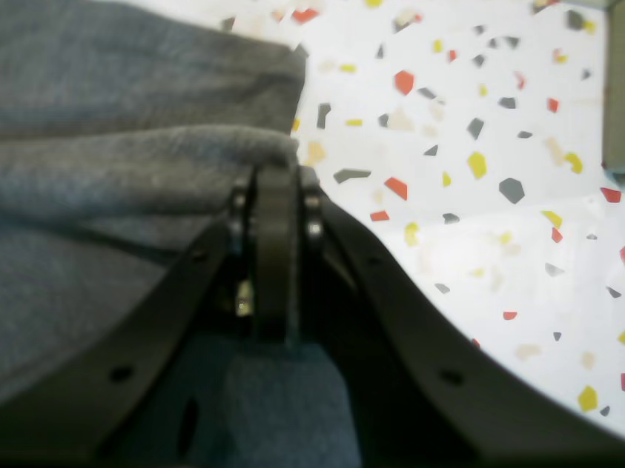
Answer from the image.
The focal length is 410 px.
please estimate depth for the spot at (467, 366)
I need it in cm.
6.2
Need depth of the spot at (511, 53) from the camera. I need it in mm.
240
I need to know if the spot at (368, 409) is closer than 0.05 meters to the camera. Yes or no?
no
